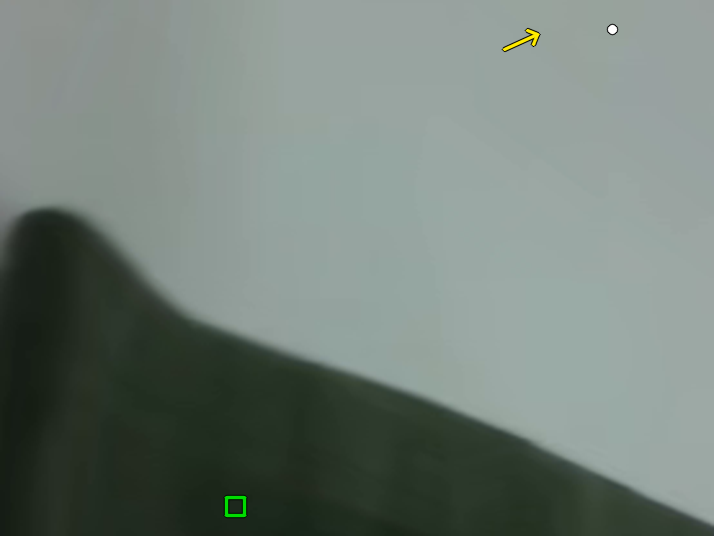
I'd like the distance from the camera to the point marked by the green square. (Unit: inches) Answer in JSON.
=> {"answer_in": 8.6}
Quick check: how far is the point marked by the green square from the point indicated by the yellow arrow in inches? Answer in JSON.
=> {"answer_in": 5.5}
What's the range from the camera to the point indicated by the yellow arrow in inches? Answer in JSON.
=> {"answer_in": 12.6}
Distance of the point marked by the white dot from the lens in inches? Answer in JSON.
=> {"answer_in": 13.8}
